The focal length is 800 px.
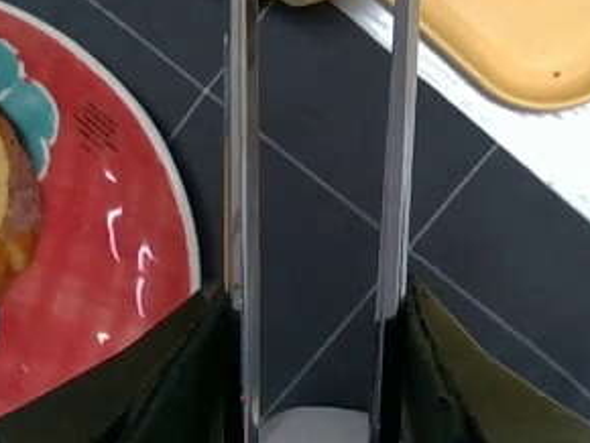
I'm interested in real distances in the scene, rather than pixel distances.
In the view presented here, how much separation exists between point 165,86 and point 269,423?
0.133 metres

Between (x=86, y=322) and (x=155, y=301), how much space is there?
0.106 ft

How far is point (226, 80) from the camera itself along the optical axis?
11.76 inches

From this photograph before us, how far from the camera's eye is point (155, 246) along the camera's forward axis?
0.295 metres

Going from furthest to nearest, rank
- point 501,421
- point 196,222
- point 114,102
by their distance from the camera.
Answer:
point 196,222, point 114,102, point 501,421

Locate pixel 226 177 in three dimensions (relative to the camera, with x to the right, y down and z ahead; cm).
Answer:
(-2.5, -1.7, 30.5)

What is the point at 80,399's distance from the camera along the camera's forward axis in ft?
0.303

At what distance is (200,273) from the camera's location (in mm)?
311

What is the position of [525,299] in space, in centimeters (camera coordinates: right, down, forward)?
(8.6, 2.9, 29.2)

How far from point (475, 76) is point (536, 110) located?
28mm

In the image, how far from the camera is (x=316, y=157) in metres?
0.300

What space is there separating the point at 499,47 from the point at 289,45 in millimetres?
77

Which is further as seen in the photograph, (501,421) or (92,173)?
(92,173)

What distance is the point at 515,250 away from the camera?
0.291 meters

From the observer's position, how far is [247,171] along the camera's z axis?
0.303 metres

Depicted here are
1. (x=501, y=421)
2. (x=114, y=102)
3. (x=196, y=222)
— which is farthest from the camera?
(x=196, y=222)

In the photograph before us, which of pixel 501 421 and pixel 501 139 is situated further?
pixel 501 139

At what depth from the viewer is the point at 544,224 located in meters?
0.288

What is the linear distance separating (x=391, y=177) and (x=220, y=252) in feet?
0.236

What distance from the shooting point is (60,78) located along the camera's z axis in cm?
29.4

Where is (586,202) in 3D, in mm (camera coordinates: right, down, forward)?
(108, -7, 288)

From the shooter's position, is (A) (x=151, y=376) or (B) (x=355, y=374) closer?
(A) (x=151, y=376)

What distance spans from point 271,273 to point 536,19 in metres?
0.136
